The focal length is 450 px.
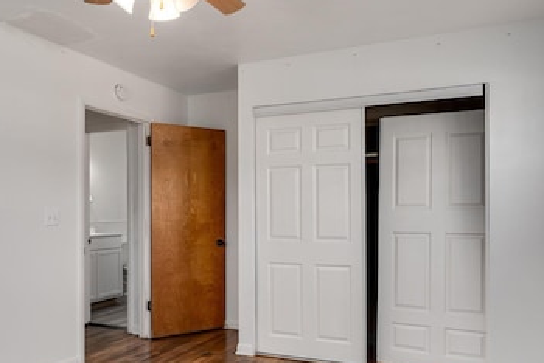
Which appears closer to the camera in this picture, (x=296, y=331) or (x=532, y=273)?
(x=532, y=273)

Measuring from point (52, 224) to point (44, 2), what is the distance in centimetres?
151

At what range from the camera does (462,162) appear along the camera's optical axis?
3332 mm

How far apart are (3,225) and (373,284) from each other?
9.34 ft

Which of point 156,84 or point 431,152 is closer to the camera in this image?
point 431,152

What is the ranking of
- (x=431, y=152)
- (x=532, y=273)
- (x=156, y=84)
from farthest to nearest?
1. (x=156, y=84)
2. (x=431, y=152)
3. (x=532, y=273)

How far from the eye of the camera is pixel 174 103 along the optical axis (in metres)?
4.82

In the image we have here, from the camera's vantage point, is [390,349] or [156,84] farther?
[156,84]

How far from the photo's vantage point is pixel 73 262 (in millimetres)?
3483

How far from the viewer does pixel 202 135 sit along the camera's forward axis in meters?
4.67

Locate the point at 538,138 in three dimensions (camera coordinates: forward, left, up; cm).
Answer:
(292, -176, 27)

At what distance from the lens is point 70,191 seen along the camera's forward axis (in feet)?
11.5

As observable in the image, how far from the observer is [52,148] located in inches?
133

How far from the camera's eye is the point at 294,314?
3630 mm

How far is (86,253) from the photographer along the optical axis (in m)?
3.83

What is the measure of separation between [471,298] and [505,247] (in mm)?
521

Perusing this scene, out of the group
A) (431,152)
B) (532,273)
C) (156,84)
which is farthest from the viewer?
(156,84)

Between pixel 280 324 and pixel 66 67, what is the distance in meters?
2.64

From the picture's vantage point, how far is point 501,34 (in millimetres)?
3069

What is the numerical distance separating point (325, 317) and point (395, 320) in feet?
1.83

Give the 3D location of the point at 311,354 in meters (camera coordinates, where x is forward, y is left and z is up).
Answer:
(3.53, -0.33, -1.42)

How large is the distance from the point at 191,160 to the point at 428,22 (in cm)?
255

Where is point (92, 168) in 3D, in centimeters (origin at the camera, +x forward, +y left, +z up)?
(649, 256, 17)
